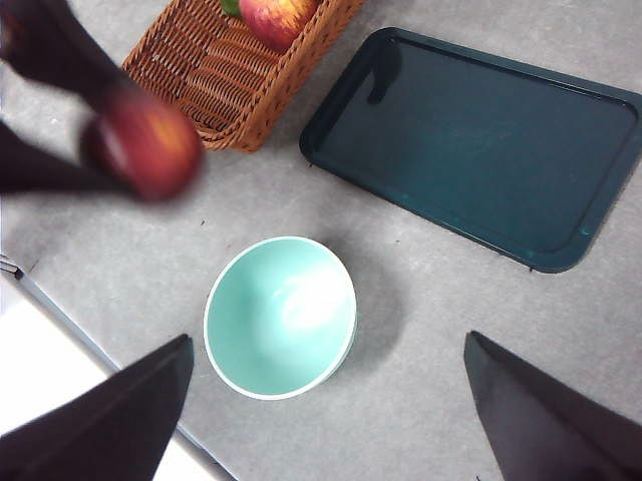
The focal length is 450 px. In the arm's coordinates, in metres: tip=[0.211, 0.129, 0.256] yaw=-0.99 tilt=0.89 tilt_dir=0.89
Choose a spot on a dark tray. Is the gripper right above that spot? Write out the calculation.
Dark tray: pixel (509, 152)
Where the gripper would land: (441, 420)
Gap right in the image: about 0.076 m
Gap up in the image: about 0.204 m
Image right, in the arm's axes = (cos(yaw), sin(yaw)) = (cos(-0.99), sin(-0.99)) = (0.549, -0.836)
Image up, in the arm's axes = (-sin(yaw), cos(yaw)) = (0.836, 0.549)
Move = gap right * image right + gap up * image up = 0.076 * (0.549, -0.836) + 0.204 * (0.836, 0.549) = (0.212, 0.048) m
New position = tip + move = (0.211, 0.129) + (0.212, 0.048) = (0.423, 0.177) m
Length of the move = sqrt(0.212^2 + 0.048^2) = 0.217 m
Lined up (within 0.02 m)? 0.217 >= 0.02, so no
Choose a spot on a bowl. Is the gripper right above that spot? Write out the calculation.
Bowl: pixel (279, 323)
Where the gripper would land: (441, 420)
Gap right in the image: about -0.126 m
Gap up in the image: about 0.078 m
Image right, in the arm's axes = (cos(yaw), sin(yaw)) = (cos(-0.99), sin(-0.99)) = (0.549, -0.836)
Image up, in the arm's axes = (-sin(yaw), cos(yaw)) = (0.836, 0.549)
Move = gap right * image right + gap up * image up = -0.126 * (0.549, -0.836) + 0.078 * (0.836, 0.549) = (-0.004, 0.148) m
New position = tip + move = (0.211, 0.129) + (-0.004, 0.148) = (0.207, 0.277) m
Length of the move = sqrt((-0.004)^2 + 0.148^2) = 0.148 m
Lined up (within 0.02 m)? 0.148 >= 0.02, so no
